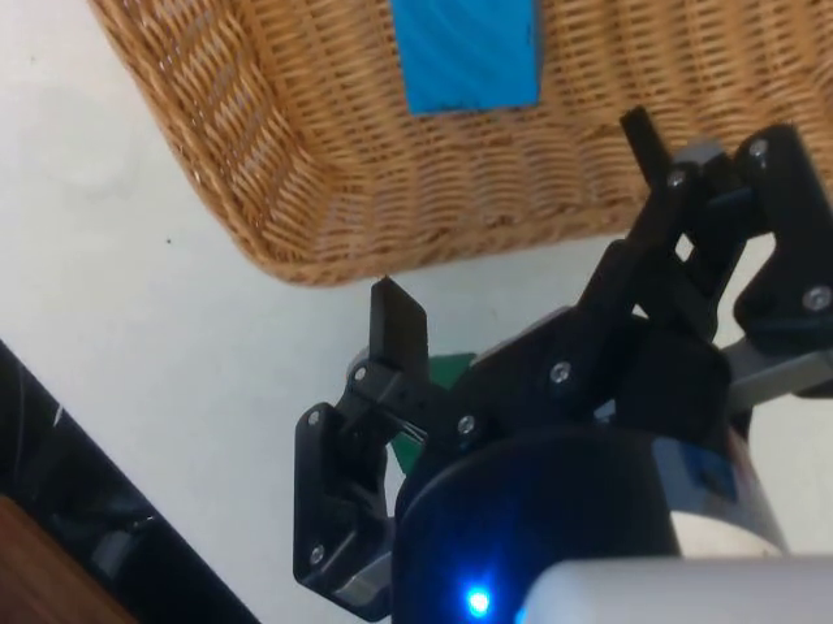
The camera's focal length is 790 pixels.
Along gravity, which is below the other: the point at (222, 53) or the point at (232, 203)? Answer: It's the point at (222, 53).
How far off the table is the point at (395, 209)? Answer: Its height is 3.4 centimeters.
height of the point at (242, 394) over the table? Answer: It's 0.0 centimeters up.
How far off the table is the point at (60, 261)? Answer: Its height is 0.0 centimeters.
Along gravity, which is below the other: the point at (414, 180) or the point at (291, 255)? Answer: The point at (414, 180) is lower.
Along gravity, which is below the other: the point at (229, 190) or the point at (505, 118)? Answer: The point at (505, 118) is lower.
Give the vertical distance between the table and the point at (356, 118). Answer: Its height is 1.6 centimeters.
